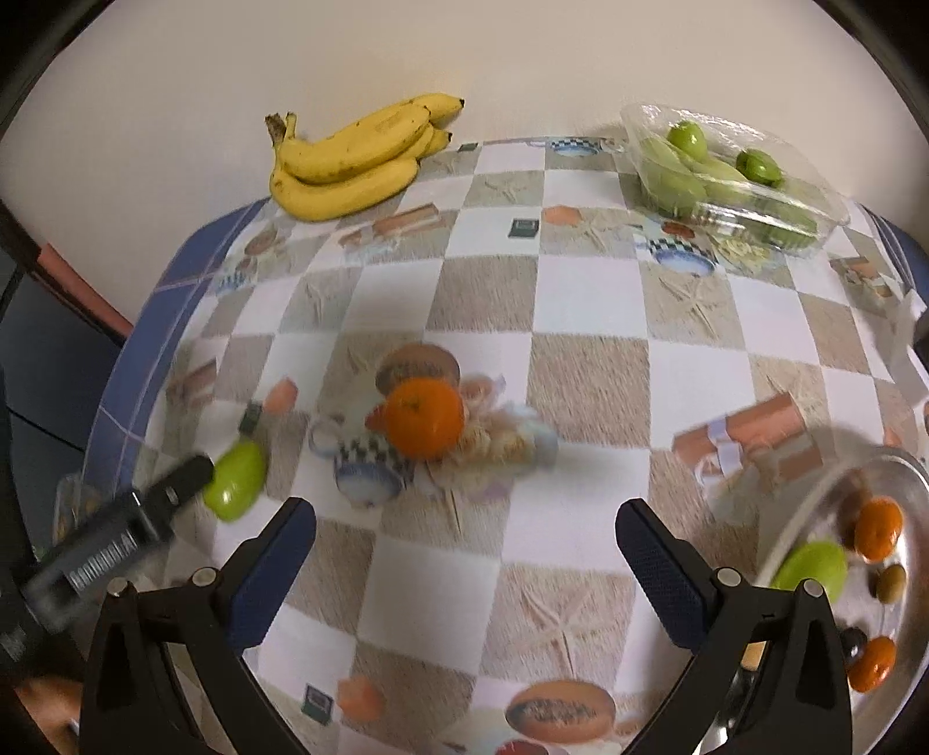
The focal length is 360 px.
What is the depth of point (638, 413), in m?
0.163
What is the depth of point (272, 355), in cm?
24.6
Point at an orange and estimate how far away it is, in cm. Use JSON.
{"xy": [424, 412], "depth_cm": 15.9}
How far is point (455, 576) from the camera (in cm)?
15.6
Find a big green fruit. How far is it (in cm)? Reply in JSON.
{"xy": [240, 473], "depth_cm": 18.1}
